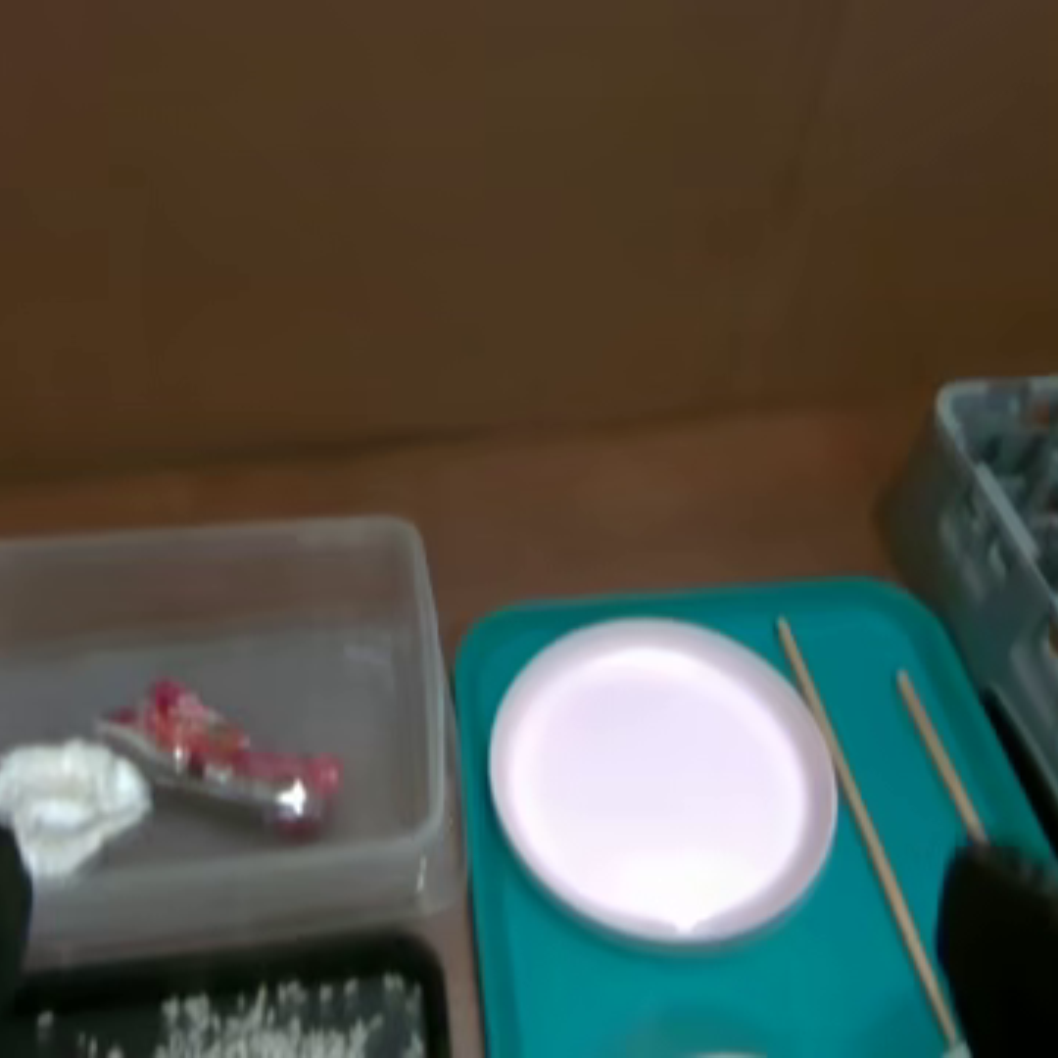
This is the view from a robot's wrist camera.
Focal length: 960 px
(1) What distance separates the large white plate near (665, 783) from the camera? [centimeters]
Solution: Roughly 52.6cm from the viewpoint.
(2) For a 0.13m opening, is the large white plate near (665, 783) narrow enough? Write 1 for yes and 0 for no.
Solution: 0
